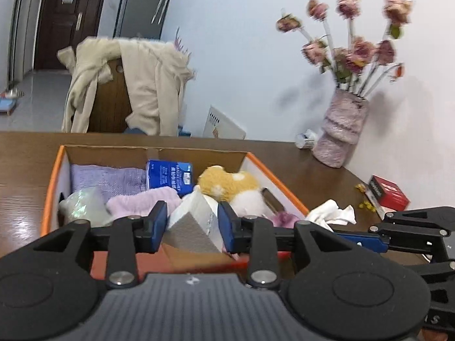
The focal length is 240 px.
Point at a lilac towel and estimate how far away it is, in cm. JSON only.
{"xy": [121, 206], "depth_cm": 27.8}
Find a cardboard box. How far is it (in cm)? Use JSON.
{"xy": [79, 155], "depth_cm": 33.7}
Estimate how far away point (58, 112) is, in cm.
232.5
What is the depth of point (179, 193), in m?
0.366
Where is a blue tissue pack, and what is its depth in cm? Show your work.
Pixel: (175, 176)
Edges: (146, 175), (192, 180)
Size in pixels = √((192 - 146)² + (180 - 175)²) = 46 px
True size ≈ 7.3 cm
Distance = focal length · true size / size in pixels = 240 · 7.3 / 46 = 38.1 cm
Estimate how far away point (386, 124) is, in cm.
57.3
